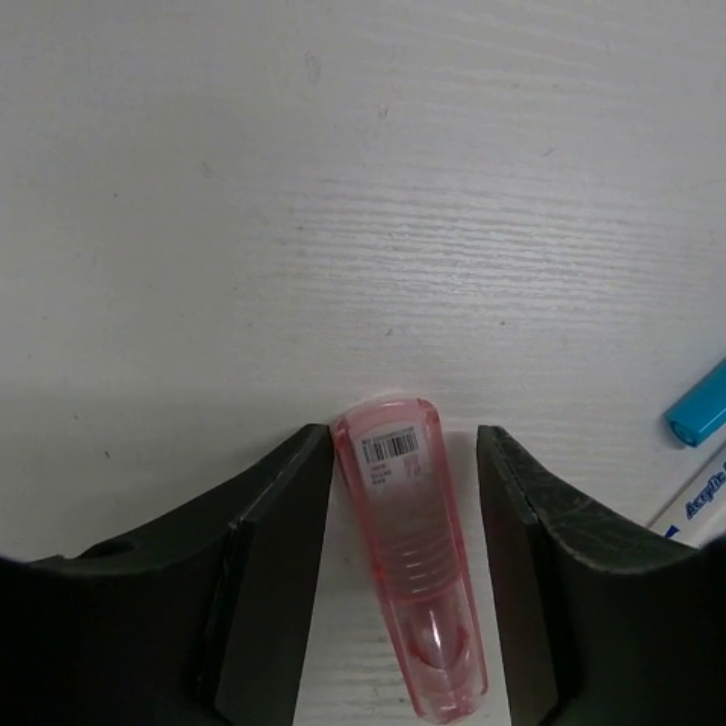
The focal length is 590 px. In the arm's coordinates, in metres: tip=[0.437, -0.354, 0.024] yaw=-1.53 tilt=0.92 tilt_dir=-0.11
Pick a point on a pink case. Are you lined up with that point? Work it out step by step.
Pink case: at (392, 454)
Where the gripper would land if it went straight down: (401, 436)
Error right in the image ≈ -0.003 m
Error up in the image ≈ -0.004 m
Image right, in the arm's axes = (cos(yaw), sin(yaw)) = (cos(-1.53), sin(-1.53)) = (0.041, -0.999)
Image up, in the arm's axes = (-sin(yaw), cos(yaw)) = (0.999, 0.041)
Move = error right · image right + error up · image up = -0.003 · (0.041, -0.999) + (-0.004) · (0.999, 0.041) = (-0.004, 0.003) m
New position = tip + move = (0.437, -0.354) + (-0.004, 0.003) = (0.433, -0.351) m
Distance to move = √((-0.004)² + 0.003²) = 0.005 m
Lined up (within 0.02 m)? 0.005 < 0.02, so yes
